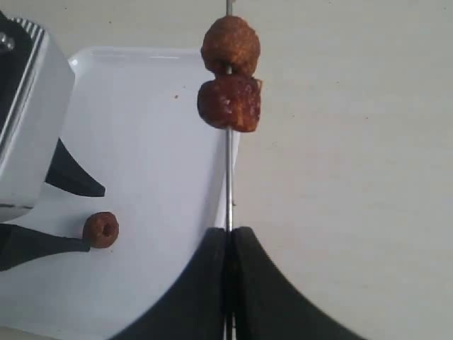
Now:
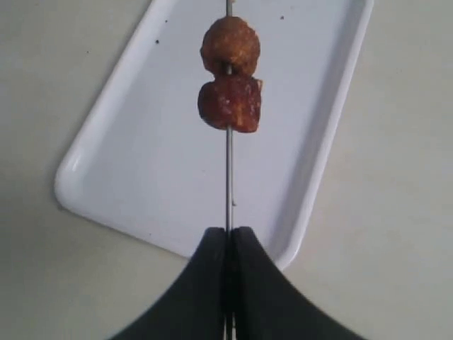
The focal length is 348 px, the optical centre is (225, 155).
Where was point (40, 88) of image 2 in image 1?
out of view
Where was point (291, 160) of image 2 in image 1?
[194, 230]
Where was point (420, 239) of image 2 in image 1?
[308, 288]
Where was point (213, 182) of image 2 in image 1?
[122, 263]
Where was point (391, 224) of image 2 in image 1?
hidden
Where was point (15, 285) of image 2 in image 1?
out of view
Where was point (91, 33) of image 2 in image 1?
out of view
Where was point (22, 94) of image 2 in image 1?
out of view
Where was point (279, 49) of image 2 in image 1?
[174, 125]
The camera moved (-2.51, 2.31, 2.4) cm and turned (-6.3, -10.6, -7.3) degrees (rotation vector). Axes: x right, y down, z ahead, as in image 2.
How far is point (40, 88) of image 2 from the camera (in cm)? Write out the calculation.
In image 1: out of view, so can't triangulate
Estimated depth: about 33.3 cm
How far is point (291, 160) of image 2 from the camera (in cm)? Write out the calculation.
In image 1: (194, 230)
Lens distortion: small
With the camera's turn undone = (194, 230) rotated by (6.3, 10.6, 7.3) degrees = (252, 190)
Disparity in x = 252 - 291 = -39 px
Pixels from centre = 252 - 225 = 27 px
Depth = (focal length * move right - pixels from centre * move ahead) / disparity = (348 * (-2.51) - 27 * 2.4) / (-39) = (-873.48 - 64.8) / (-39) = -938.28 / (-39) = 24.1 cm
